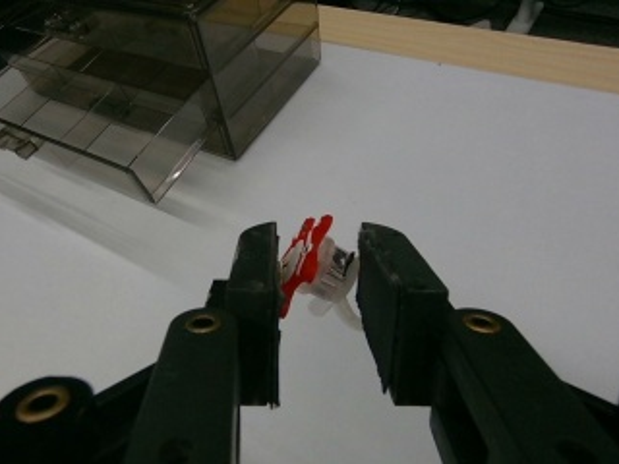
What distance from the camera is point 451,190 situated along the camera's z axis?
0.265 meters

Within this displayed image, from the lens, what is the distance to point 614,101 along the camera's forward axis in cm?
29.8

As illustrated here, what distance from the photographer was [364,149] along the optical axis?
29.3 cm

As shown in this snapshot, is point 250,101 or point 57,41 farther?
point 57,41

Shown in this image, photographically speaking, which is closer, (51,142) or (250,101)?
(51,142)

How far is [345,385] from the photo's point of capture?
0.658 feet

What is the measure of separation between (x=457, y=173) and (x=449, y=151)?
0.064 ft

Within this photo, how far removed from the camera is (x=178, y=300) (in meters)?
0.234

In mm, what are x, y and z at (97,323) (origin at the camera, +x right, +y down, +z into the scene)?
(-119, 52, 230)

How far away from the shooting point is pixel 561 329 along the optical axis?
8.23 inches

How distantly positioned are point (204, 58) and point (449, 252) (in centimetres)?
17.5

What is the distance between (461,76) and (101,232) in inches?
11.27

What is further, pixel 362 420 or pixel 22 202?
pixel 22 202

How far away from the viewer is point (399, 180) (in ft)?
0.897

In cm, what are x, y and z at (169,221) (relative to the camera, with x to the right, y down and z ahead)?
(-9.2, -0.7, 27.0)

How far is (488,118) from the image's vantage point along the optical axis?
0.980ft

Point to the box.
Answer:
(136,87)

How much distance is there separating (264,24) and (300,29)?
0.051 m
